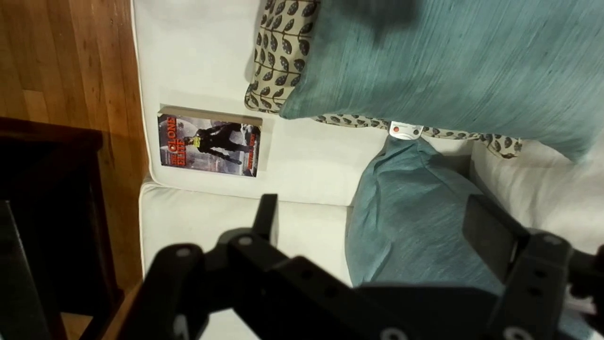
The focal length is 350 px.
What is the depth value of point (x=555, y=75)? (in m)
about 0.327 meters
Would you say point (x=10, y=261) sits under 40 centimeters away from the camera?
no
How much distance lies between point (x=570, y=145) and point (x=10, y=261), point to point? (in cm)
about 118.5 centimeters
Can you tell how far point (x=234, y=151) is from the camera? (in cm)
about 61.4 centimeters
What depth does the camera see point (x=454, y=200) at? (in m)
about 0.551 meters
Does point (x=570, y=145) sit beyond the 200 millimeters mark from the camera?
yes
